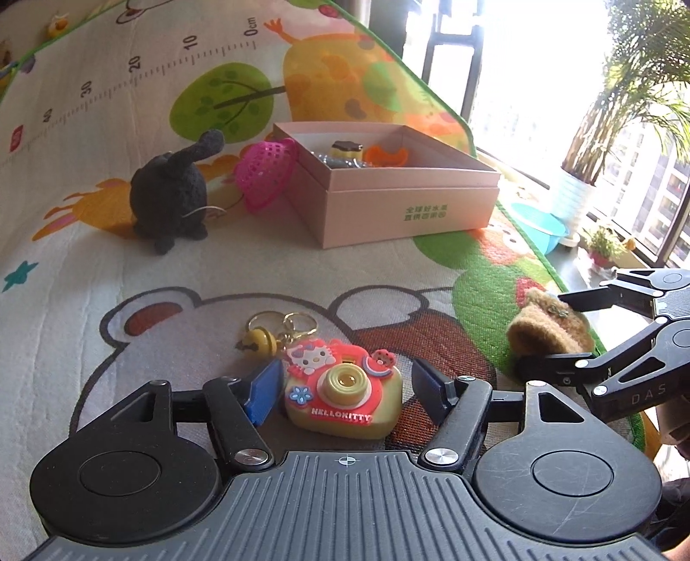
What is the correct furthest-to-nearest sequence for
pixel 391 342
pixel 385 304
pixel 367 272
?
pixel 367 272 → pixel 385 304 → pixel 391 342

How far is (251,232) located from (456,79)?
9.966 ft

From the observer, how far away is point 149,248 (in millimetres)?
238

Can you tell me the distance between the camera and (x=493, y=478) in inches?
2.03

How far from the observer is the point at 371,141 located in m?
0.417

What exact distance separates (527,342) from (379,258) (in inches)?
5.29

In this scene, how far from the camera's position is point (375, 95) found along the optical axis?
47.3 cm

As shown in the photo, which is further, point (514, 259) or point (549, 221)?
point (549, 221)

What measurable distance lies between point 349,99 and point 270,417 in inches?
19.02

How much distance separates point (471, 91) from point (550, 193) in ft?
4.519

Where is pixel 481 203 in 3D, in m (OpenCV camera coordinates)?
(0.139, -0.085, 0.306)

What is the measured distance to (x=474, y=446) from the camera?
0.222 ft

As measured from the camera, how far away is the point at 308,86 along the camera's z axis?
0.431m

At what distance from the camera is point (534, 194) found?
184.4cm

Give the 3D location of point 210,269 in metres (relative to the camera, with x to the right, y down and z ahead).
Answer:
(-0.102, -0.012, 0.227)

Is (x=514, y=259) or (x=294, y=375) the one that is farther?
(x=514, y=259)

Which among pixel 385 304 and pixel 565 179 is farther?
pixel 565 179

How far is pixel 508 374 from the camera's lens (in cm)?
17.8

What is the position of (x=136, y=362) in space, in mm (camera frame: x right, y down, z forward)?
(-121, 44, 154)

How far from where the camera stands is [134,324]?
0.175 meters

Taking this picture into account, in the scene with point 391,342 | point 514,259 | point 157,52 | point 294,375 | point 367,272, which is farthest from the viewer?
point 157,52

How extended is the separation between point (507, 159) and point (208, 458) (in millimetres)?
2810

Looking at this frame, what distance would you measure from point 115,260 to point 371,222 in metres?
0.220
